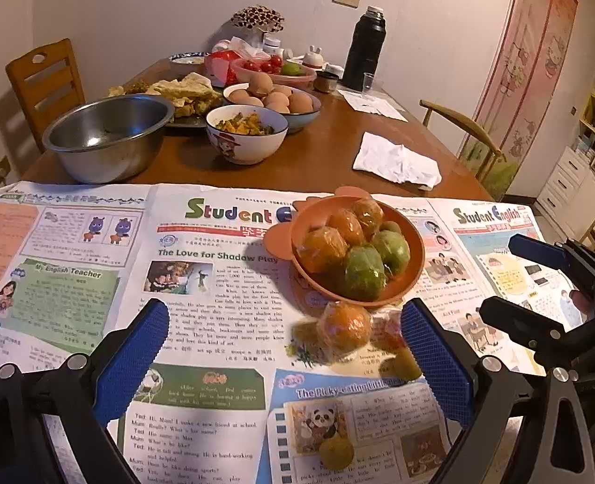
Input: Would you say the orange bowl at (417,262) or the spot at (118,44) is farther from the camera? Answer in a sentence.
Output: It would be the spot at (118,44).
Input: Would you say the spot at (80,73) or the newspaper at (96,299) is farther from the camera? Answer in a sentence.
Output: It would be the spot at (80,73).
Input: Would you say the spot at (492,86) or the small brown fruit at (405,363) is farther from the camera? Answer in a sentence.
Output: It would be the spot at (492,86).
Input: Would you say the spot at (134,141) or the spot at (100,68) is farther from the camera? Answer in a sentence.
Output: It would be the spot at (100,68).
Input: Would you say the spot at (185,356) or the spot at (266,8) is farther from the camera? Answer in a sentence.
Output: It would be the spot at (266,8).
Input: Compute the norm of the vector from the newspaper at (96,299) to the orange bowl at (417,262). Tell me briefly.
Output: Roughly 31 cm.
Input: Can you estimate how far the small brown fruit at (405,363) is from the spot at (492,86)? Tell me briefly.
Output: Looks like 188 cm.
